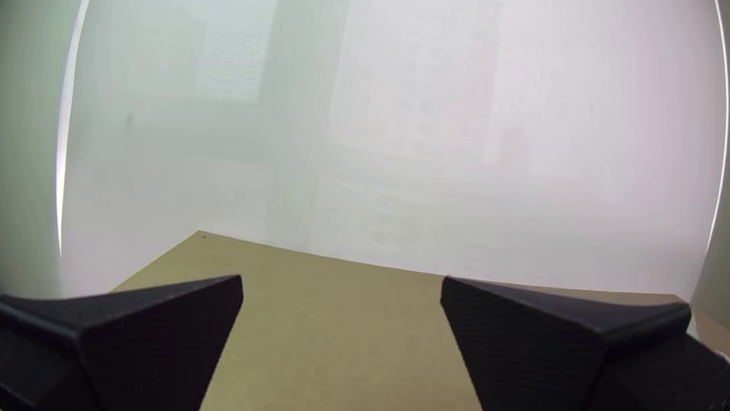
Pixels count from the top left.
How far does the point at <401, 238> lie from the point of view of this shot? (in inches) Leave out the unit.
23.1
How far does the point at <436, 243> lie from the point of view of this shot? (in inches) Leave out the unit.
23.4
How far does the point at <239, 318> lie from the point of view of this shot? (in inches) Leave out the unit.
13.2
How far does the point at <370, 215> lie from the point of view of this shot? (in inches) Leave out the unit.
22.7
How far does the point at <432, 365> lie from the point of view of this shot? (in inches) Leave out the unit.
12.5
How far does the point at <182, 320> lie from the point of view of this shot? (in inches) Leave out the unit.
2.6
